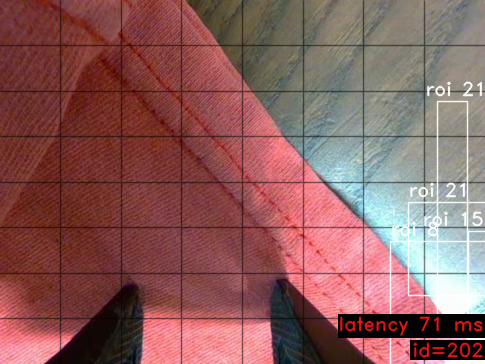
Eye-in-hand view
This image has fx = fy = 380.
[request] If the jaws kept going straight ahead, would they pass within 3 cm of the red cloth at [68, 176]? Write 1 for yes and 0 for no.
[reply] 0
